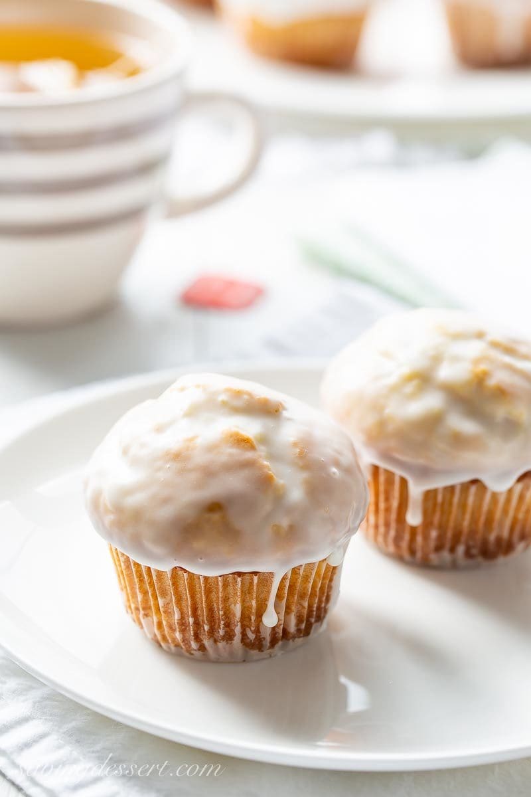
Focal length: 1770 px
**Question:** is the white teacup handle at (247,165) thinner than 0.01 m across
**Answer:** no

**Question:** is the glazed muffin at (226,515) thinner than 0.1 m across
**Answer:** yes

**Question:** What's the biggest dimension of the drip of glaze on liner at (270,610)? Measure in metres. Tell me briefly.
**Answer:** 0.015 m or so.

